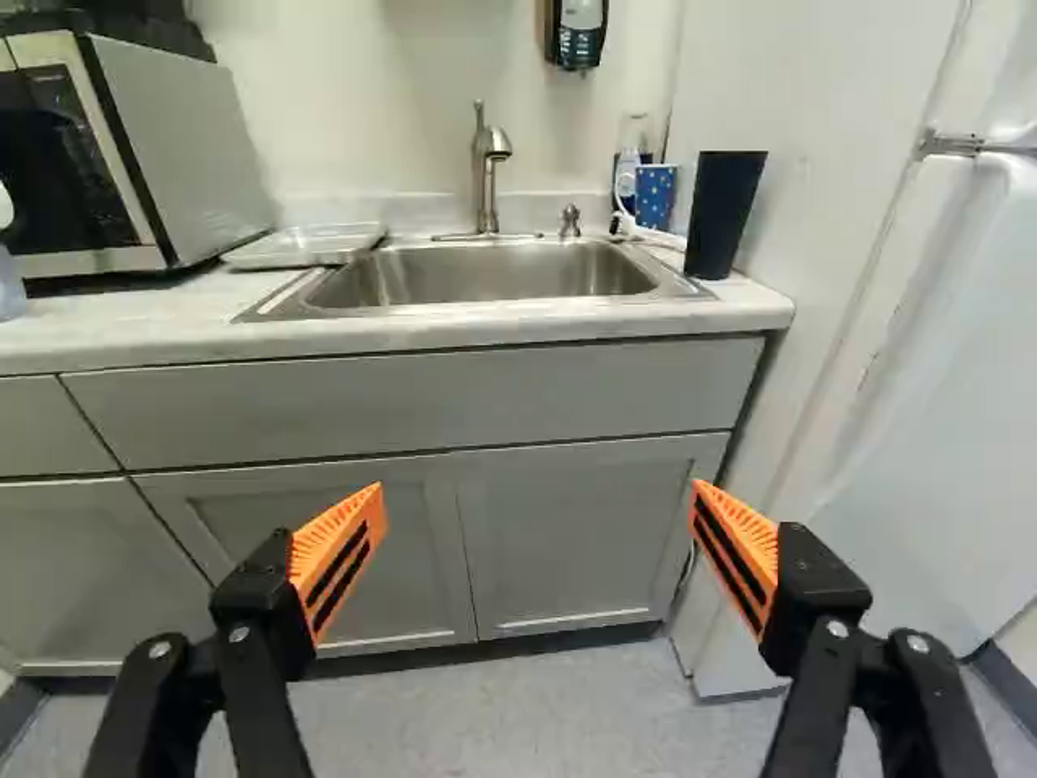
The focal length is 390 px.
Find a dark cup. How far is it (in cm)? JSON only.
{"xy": [720, 216], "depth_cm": 55.3}
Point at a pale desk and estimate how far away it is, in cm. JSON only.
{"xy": [164, 323], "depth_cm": 47.9}
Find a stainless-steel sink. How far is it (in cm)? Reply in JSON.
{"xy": [472, 277], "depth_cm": 89.5}
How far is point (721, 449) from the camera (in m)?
0.64
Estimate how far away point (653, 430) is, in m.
0.60
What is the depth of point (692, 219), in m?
0.58
